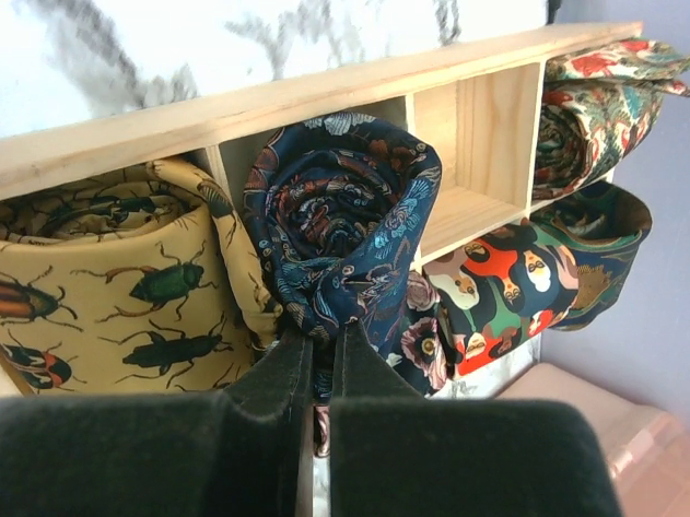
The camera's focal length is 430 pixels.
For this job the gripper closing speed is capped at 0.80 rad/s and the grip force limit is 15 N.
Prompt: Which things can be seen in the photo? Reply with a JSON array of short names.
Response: ["divided wooden box", "yellow cloth with beetle print", "dark blue floral cloth", "cloth with colorful face-like print", "red and green patterned cloth", "dark green and blue patterned cloth", "black gripper", "white and gray marbled surface", "pale pink object"]

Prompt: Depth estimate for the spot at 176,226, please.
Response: About 4.3 inches.

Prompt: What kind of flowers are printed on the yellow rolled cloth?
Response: The yellow cloth is printed with beetles, not flowers.

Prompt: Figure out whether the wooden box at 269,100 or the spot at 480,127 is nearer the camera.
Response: The wooden box at 269,100.

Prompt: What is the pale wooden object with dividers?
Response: It is a wooden organizer box split into compartments.

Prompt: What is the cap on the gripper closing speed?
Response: The gripper closing speed is capped at 0.80 rad/s.

